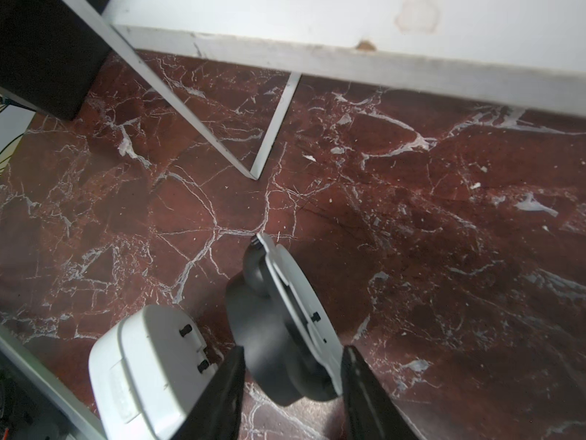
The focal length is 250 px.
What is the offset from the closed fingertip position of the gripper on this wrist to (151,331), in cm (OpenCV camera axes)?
(-9.1, 1.7, 6.3)

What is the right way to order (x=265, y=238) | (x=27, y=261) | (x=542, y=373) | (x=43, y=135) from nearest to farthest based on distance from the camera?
(x=265, y=238) < (x=542, y=373) < (x=27, y=261) < (x=43, y=135)

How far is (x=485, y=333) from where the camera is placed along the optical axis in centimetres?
17.9

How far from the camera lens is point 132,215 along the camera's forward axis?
11.47 inches

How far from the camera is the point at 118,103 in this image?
0.345 meters

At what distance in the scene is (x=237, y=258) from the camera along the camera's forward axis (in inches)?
9.56

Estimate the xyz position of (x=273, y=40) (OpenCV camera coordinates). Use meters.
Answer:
(-0.006, -0.054, 0.079)

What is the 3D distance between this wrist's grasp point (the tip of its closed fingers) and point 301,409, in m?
0.137

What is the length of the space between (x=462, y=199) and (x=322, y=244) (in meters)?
0.120

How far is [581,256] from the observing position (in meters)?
0.175

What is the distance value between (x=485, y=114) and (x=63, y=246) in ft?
1.577

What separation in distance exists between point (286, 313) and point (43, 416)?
1.021 ft

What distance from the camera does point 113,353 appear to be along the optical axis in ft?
0.494

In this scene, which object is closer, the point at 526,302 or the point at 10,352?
the point at 526,302

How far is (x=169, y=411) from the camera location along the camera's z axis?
13.9cm

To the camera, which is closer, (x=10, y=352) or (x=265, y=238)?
(x=265, y=238)

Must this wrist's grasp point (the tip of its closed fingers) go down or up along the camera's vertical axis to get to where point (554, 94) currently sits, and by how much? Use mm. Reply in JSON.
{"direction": "up", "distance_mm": 77}

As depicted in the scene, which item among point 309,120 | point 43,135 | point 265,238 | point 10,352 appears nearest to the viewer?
point 265,238

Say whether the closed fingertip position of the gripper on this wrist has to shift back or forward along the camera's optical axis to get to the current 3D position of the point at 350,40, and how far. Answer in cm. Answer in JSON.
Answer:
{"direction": "back", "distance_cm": 2.5}

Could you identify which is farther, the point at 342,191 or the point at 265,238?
the point at 342,191

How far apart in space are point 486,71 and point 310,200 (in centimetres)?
18.0

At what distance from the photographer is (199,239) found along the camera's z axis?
0.852ft

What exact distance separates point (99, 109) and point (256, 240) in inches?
14.75

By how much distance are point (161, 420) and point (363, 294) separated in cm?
15.5

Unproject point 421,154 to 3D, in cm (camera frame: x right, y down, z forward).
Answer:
(11.4, -5.4, 21.9)

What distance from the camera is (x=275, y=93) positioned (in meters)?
0.277

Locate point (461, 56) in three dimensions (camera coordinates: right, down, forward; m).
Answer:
(0.042, -0.038, 0.061)
